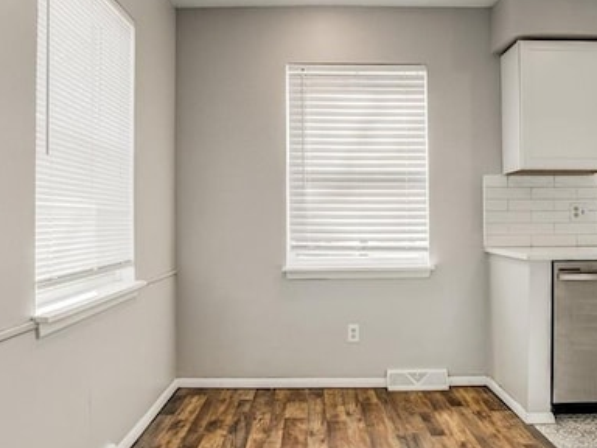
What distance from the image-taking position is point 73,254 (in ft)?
7.23

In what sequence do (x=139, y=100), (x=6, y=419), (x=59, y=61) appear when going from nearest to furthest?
(x=6, y=419) < (x=59, y=61) < (x=139, y=100)

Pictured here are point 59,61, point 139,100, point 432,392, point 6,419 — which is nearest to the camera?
point 6,419

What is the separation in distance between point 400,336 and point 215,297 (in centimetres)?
127

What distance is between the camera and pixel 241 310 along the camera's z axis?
3.65 metres

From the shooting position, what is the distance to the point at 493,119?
363 centimetres

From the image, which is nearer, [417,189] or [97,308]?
[97,308]

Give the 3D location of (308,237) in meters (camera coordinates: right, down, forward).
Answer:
(0.07, 0.09, 3.66)

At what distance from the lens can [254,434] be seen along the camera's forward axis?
111 inches

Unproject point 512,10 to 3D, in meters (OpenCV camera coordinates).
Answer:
(1.28, -1.28, 3.21)

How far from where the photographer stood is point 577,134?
3.25 meters

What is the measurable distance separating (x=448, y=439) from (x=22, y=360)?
2.02 metres

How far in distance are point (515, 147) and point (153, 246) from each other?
2278 mm

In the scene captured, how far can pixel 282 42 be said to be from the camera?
143 inches

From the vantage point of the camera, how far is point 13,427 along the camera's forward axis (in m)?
1.68

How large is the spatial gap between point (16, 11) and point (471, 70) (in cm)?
282

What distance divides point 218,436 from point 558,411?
75.9 inches

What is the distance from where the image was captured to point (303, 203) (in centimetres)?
366

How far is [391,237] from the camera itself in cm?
365

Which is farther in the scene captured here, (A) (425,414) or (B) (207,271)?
(B) (207,271)

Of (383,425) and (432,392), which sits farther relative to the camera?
(432,392)

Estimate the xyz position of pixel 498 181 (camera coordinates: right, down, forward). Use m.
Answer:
(1.35, -0.29, 3.61)

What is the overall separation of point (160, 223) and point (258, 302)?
0.84m
